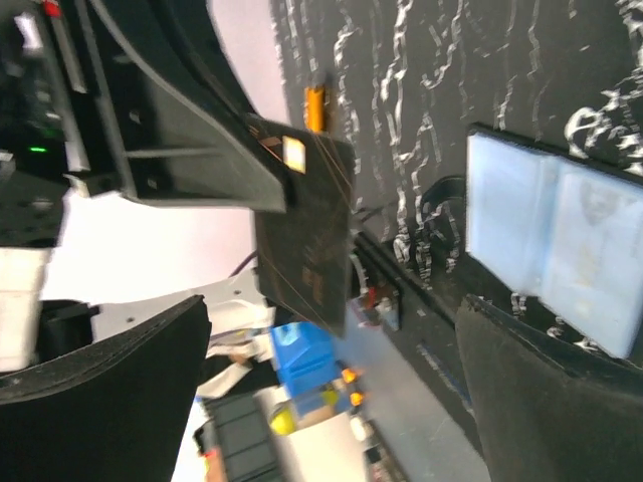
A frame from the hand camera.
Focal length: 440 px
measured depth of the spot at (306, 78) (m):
0.604
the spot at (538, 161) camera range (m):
0.247
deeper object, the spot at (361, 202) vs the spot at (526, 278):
spot at (361, 202)
